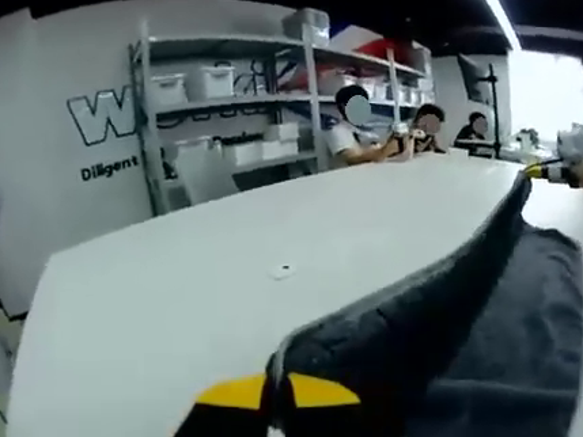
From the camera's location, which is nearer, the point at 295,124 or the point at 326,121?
the point at 295,124

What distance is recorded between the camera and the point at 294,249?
54.7 centimetres

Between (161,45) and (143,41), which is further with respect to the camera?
(161,45)

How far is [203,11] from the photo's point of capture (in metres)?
2.268

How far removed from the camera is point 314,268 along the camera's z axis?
0.466m

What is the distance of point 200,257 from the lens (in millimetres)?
557

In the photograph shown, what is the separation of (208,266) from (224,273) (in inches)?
2.04

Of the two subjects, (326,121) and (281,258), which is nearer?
(281,258)

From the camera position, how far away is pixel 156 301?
0.407 meters

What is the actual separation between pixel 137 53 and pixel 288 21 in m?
1.602

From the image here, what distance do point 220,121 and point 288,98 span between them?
75.6 cm

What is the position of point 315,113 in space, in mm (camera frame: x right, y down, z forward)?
(227, -984, 2532)

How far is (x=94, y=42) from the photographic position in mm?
1697

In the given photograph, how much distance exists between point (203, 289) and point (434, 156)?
164.4 centimetres

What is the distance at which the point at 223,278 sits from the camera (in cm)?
46.3

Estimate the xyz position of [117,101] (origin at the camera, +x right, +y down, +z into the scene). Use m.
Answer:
(-1.488, -1.055, 1.991)

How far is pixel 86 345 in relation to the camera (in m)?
0.301

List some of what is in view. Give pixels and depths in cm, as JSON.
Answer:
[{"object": "smooth white desk", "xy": [174, 312], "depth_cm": 37.7}]
